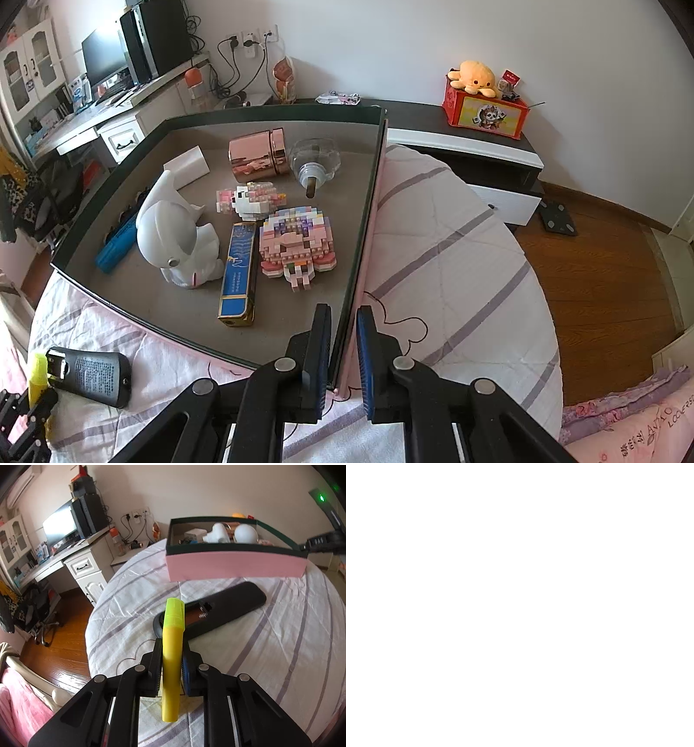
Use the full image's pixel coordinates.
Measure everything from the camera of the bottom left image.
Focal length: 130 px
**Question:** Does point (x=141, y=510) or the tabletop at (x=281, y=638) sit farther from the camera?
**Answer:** Of point (x=141, y=510) and the tabletop at (x=281, y=638), the one with the larger depth is point (x=141, y=510).

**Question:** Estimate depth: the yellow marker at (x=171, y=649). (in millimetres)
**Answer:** The yellow marker at (x=171, y=649) is at a depth of 91 mm.

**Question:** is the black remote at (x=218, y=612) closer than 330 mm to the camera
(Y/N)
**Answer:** Y.

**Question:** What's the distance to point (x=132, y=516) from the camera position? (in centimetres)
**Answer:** Measured from the camera, point (x=132, y=516) is 101.4 cm away.

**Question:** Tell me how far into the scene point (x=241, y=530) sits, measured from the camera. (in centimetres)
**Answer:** The z-distance from the camera to point (x=241, y=530) is 18.9 cm.

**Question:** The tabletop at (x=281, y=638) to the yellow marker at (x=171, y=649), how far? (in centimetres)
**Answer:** Between the tabletop at (x=281, y=638) and the yellow marker at (x=171, y=649), the distance is 12.4 cm.

